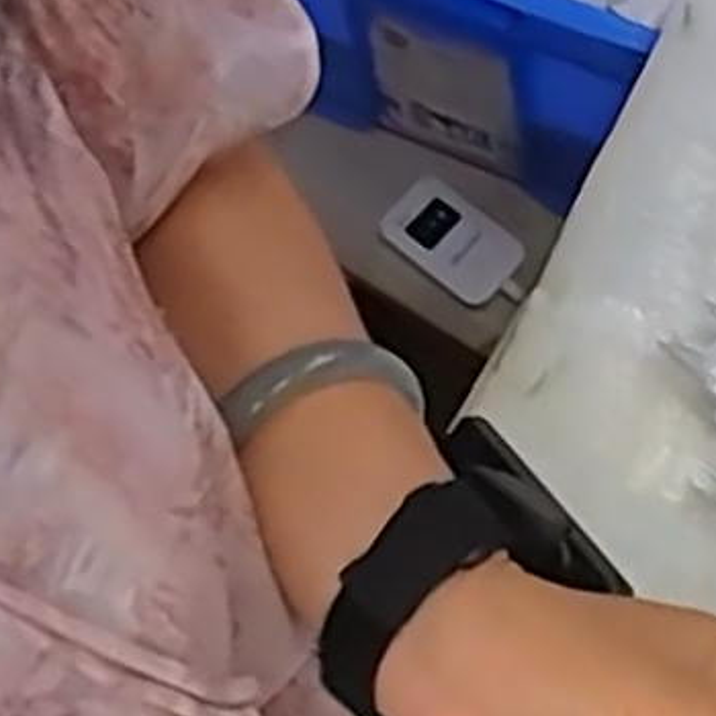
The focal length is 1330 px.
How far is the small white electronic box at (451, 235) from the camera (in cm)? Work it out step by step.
Endpoints: (396, 202), (506, 284)
Real size ~ 9.3 cm
Size in pixels = sqrt((506 - 396)**2 + (284 - 202)**2) = 137 px
Distance = focal length * real size / size in pixels = 1330 * 9.3 / 137 = 90.3 cm
